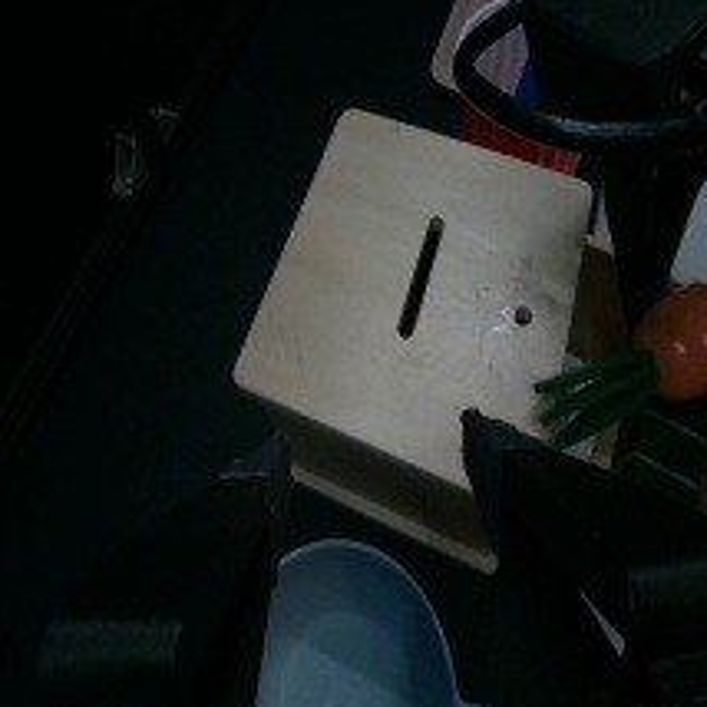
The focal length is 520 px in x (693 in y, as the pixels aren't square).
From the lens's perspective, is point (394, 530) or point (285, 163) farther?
point (285, 163)

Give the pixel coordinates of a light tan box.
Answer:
(424, 302)

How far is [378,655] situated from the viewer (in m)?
0.277

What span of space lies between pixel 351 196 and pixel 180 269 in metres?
0.181

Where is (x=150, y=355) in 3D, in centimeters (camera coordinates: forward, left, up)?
(35.9, 13.9, -0.1)

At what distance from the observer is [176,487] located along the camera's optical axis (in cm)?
32.7

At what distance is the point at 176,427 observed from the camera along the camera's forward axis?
1.112ft

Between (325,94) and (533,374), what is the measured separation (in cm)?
28.4

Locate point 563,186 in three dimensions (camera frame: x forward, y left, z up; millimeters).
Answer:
(242, -99, 59)

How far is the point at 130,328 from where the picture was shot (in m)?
0.369

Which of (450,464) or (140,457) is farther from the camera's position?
(140,457)

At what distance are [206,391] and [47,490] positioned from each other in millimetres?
112

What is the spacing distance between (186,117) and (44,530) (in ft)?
0.828

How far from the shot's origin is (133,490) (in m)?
0.327

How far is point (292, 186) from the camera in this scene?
397 millimetres

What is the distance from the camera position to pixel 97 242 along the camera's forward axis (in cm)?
39.0

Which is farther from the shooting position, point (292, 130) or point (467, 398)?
point (292, 130)

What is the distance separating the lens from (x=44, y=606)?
314 mm
